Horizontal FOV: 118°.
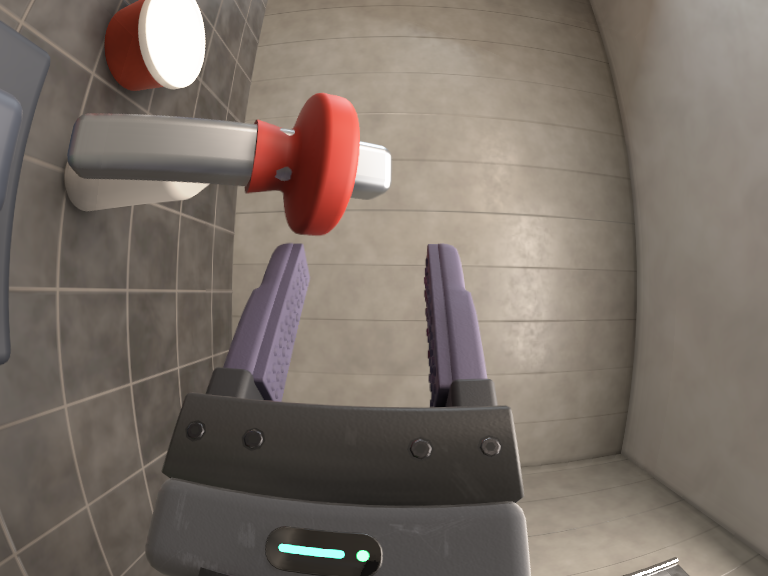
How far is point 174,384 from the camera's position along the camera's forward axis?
0.370m

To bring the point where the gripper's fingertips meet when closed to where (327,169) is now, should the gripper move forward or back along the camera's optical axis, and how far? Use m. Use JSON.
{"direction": "back", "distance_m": 0.021}

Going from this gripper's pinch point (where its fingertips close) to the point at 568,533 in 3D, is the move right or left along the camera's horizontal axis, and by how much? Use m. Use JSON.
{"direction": "right", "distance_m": 0.817}

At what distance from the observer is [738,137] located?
1.005 m

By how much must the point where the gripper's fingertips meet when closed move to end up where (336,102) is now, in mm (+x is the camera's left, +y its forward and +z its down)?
(9, -17, -52)

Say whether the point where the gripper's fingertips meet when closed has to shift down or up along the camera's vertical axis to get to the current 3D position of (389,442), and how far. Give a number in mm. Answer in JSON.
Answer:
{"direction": "down", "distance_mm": 38}

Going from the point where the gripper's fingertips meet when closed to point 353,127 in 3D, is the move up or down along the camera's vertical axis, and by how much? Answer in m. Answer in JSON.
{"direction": "up", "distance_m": 0.042}

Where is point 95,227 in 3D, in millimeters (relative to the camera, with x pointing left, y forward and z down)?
(242, 244, -51)

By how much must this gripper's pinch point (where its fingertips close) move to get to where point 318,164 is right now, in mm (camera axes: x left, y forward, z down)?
(14, -21, -29)

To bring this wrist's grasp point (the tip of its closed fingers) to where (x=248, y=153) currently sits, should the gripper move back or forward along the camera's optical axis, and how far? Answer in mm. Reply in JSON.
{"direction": "back", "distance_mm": 19}

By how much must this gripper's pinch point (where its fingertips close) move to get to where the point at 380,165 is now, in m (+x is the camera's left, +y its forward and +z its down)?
(-0.005, 0.005, -0.037)

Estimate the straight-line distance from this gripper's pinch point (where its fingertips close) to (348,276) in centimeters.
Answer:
189.3

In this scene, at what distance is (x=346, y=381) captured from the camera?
2.006 metres

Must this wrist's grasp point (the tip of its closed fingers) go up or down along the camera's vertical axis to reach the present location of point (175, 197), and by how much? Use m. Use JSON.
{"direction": "up", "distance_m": 0.051}

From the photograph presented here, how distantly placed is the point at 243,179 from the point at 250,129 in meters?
0.017

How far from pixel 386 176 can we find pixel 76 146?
0.111 metres

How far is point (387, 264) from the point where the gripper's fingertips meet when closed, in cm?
188.1

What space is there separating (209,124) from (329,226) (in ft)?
0.179

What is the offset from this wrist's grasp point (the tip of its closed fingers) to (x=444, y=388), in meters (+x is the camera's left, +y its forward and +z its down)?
(-0.021, -0.045, 0.033)

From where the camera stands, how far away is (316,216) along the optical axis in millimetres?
119
